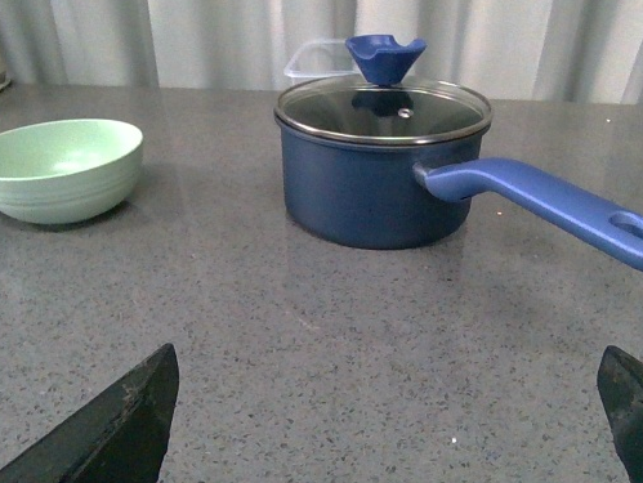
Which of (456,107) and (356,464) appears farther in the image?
(456,107)

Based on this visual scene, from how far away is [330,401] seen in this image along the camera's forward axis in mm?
265

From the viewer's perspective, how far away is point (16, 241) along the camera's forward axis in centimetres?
41.0

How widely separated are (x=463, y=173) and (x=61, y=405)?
254mm

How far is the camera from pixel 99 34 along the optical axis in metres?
0.79

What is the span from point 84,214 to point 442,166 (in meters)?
0.28

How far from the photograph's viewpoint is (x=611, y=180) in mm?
508

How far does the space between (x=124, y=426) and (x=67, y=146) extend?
472 mm

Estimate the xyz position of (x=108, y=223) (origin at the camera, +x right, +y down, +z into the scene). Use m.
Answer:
(-0.178, -0.015, 0.434)

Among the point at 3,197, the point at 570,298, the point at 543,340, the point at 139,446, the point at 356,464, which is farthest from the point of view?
the point at 3,197

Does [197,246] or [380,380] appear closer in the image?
[380,380]

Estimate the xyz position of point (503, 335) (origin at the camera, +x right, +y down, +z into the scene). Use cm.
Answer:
(11.0, 5.7, 30.7)

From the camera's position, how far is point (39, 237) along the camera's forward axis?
414 mm

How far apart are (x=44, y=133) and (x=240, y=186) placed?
0.18 meters

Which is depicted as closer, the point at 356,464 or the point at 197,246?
the point at 356,464

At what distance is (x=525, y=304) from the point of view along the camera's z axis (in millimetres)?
334

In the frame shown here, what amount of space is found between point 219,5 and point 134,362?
0.64m

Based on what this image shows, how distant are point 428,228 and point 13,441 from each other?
0.29m

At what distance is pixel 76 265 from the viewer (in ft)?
1.24

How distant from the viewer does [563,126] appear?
25.54 inches

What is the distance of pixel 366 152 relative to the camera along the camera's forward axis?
34.8cm

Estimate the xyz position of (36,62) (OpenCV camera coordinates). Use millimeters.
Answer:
(-464, -292, 844)

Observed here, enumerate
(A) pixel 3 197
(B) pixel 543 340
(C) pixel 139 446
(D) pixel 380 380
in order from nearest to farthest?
(C) pixel 139 446, (D) pixel 380 380, (B) pixel 543 340, (A) pixel 3 197
